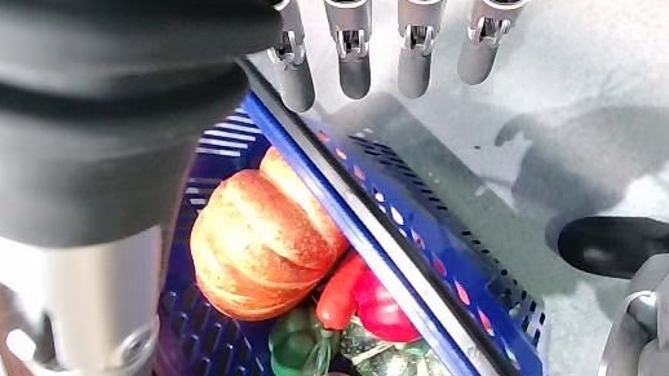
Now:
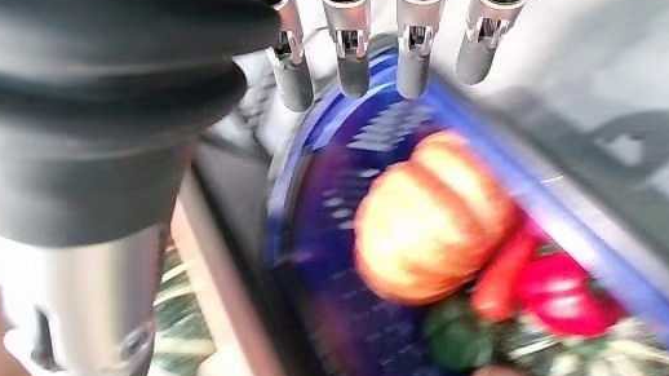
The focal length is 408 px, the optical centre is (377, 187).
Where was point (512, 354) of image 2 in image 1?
[352, 361]
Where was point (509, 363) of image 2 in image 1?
[345, 372]
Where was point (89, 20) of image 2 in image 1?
on the gripper
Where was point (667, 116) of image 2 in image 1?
[502, 128]
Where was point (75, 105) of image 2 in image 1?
on the gripper
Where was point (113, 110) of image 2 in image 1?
on the gripper
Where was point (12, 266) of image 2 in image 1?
on the gripper
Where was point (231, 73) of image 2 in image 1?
on the gripper
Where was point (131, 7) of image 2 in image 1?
on the gripper
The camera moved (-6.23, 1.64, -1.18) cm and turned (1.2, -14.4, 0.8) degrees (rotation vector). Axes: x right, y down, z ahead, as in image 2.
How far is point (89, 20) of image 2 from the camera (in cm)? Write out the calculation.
In image 1: it moves with the camera, so can't triangulate
Estimated depth ~ 4.2 cm
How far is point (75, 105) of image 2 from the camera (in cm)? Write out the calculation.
In image 1: it moves with the camera, so can't triangulate
Estimated depth ~ 4.7 cm
